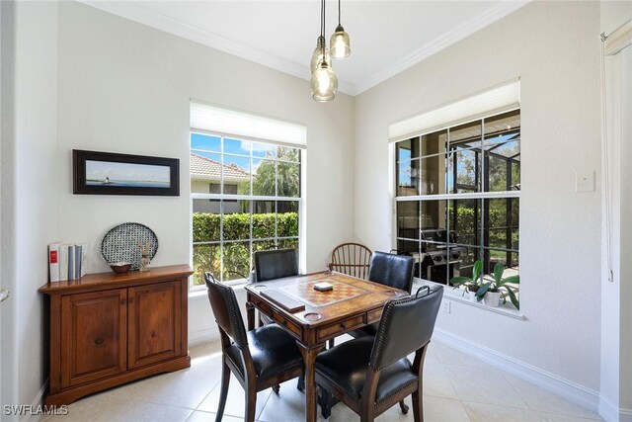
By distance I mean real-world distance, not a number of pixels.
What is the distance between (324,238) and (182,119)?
2.14 m

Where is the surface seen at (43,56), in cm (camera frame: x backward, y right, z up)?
(-193, -191, 108)

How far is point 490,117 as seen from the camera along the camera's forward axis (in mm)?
2553

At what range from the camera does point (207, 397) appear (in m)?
2.00

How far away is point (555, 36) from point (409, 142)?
1.50 m

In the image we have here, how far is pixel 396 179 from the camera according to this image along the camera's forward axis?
3.47 metres

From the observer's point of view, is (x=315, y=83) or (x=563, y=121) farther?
(x=563, y=121)

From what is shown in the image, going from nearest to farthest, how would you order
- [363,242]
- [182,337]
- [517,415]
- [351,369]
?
[351,369]
[517,415]
[182,337]
[363,242]

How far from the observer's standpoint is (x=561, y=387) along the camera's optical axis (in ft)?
6.69

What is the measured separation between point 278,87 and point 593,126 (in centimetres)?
287

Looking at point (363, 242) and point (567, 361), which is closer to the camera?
point (567, 361)

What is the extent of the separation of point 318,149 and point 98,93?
7.45 ft

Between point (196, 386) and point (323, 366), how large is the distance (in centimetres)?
122

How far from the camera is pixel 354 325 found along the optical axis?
1628 millimetres

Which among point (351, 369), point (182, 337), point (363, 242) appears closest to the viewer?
point (351, 369)

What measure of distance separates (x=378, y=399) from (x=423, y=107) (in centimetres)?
279

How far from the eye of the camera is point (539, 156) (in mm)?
2168

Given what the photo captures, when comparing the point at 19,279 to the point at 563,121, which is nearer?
the point at 19,279

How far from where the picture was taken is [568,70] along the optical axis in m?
2.01

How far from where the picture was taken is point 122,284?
6.84 feet

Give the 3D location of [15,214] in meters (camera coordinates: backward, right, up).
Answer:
(-1.54, -1.68, -0.02)

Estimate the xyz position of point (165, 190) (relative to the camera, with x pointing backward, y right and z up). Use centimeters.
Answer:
(-258, -141, 19)

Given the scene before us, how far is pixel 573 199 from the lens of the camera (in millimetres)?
1994
